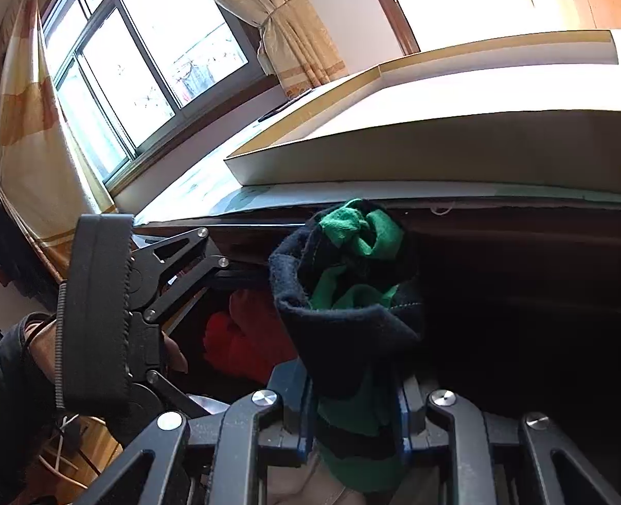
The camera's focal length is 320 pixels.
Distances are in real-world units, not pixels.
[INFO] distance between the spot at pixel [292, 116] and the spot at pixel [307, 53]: 36.1 in.
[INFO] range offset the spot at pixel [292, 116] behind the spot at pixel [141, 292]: 4.7 in.
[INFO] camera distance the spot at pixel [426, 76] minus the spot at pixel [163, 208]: -4.5 in.
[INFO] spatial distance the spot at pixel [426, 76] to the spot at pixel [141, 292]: 14.1 in.
